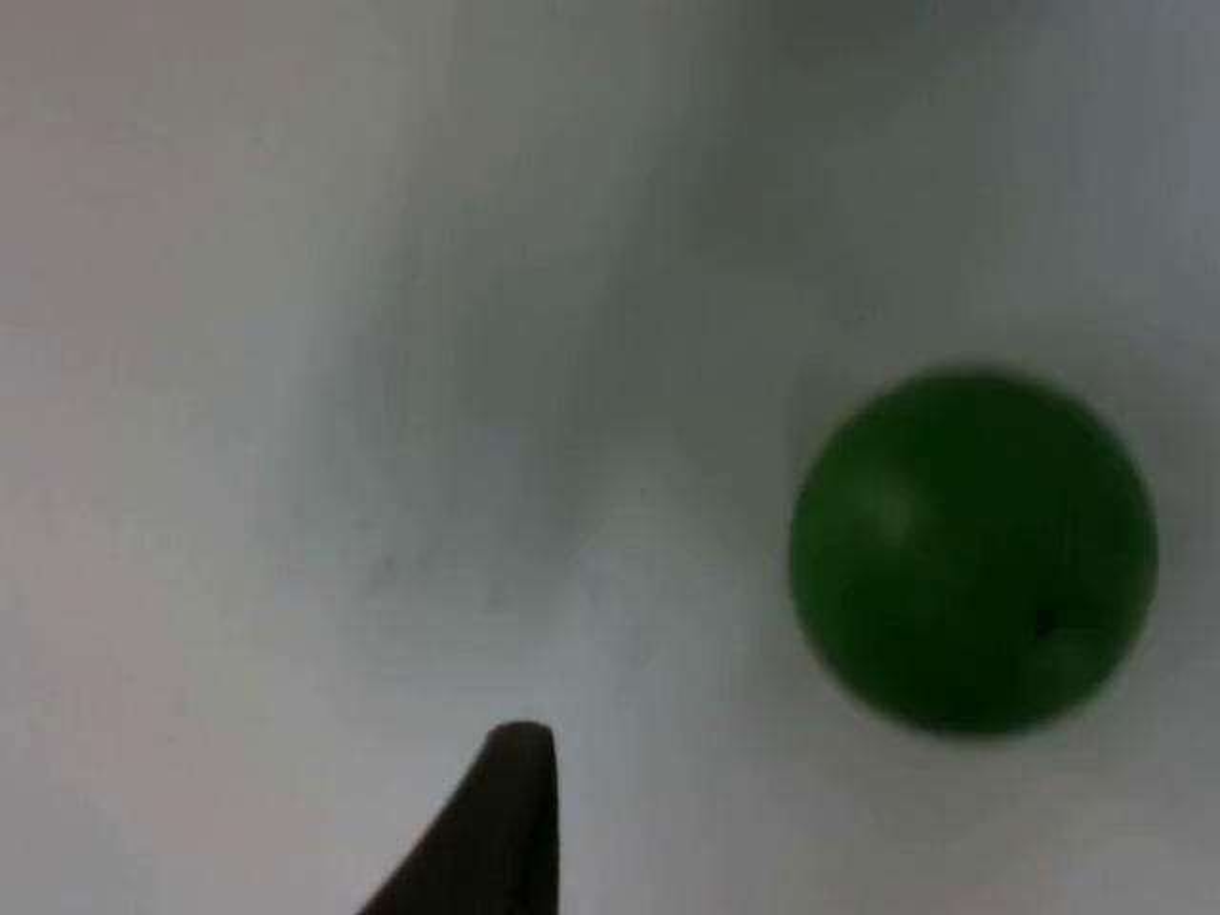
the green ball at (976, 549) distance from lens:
13.2 cm
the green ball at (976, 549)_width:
4.4 cm
